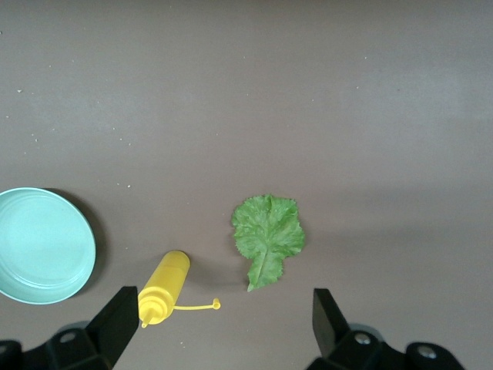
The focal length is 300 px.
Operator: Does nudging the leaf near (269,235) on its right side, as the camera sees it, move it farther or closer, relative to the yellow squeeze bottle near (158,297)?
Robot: closer
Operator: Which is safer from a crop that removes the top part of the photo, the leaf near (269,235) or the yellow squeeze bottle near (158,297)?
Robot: the yellow squeeze bottle
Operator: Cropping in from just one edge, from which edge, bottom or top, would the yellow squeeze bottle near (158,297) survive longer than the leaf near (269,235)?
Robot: top
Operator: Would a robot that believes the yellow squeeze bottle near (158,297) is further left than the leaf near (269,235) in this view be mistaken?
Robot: no
